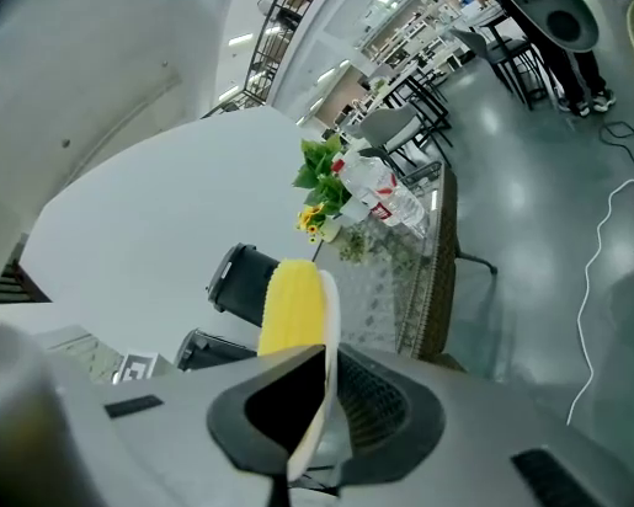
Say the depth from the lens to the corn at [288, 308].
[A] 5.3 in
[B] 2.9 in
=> A
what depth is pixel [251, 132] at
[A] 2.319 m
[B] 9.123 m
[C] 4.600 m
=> A
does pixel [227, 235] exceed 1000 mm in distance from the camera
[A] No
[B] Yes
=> B
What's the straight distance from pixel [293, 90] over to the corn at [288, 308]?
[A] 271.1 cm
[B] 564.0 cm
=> B
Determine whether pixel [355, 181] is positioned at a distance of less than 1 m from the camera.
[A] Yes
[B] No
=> A
